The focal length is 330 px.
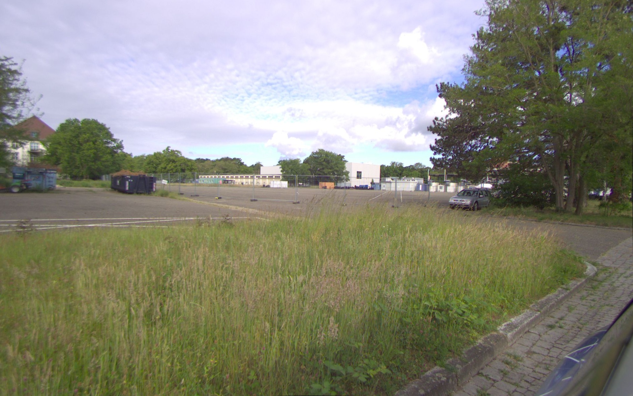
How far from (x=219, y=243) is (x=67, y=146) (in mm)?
74097

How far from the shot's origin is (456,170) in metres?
26.4

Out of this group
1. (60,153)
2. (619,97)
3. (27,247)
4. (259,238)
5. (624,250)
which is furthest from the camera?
(60,153)

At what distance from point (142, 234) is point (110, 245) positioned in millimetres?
606

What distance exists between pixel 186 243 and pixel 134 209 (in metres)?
9.71

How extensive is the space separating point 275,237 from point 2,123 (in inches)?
926

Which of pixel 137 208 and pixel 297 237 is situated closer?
pixel 297 237

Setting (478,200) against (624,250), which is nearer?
(624,250)

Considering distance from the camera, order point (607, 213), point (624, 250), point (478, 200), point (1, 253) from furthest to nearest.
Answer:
point (478, 200), point (607, 213), point (624, 250), point (1, 253)

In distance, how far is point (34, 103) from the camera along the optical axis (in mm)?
22184

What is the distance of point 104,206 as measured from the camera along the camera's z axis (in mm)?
13934

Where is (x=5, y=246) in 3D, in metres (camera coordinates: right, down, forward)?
(-4.07, 0.66, 4.35)

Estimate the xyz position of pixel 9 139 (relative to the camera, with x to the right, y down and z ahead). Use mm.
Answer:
(-19284, -3328, 20837)

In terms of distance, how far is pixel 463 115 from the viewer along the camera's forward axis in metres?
22.5

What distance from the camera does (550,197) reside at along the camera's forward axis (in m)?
19.5

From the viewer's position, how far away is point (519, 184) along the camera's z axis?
19.5 m

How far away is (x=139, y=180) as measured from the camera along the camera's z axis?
2834 centimetres

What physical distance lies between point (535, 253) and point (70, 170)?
3049 inches

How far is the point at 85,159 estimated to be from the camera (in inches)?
2457

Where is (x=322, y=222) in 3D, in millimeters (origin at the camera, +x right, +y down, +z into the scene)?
(203, 556, 6590)

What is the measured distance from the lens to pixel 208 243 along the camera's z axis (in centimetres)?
508

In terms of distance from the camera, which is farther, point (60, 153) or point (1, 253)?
point (60, 153)

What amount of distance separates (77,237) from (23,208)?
899 cm
